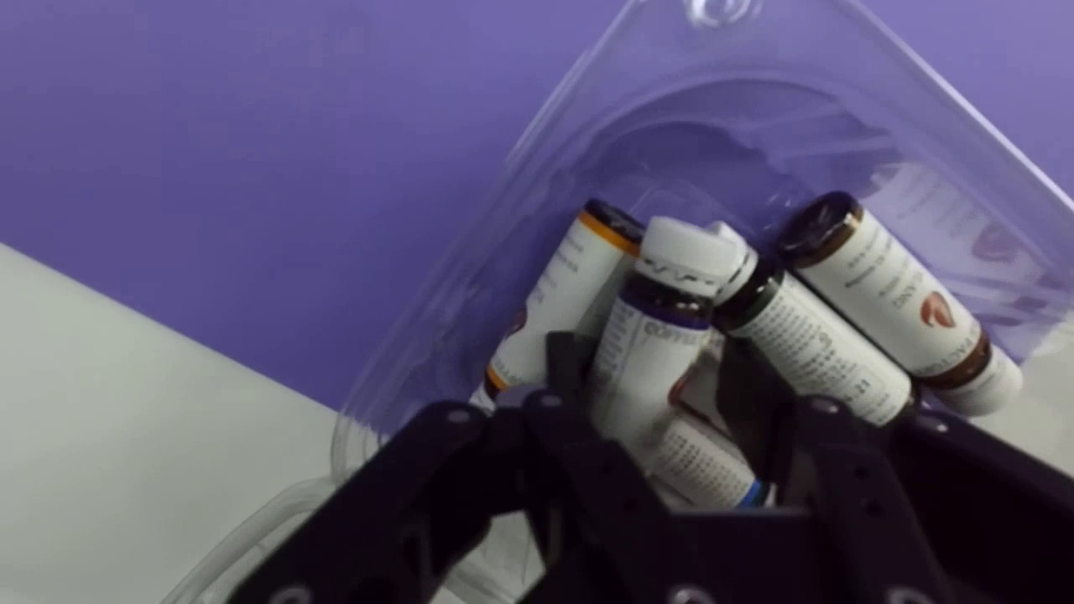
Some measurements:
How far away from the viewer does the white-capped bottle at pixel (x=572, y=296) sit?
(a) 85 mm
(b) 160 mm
b
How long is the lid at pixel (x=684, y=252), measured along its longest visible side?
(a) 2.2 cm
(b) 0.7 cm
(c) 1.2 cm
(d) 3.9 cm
a
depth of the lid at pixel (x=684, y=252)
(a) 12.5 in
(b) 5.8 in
b
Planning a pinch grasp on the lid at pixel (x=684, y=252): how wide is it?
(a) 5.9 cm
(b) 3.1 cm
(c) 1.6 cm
c
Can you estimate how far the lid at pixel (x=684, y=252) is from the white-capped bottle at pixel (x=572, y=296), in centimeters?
3.1 cm.
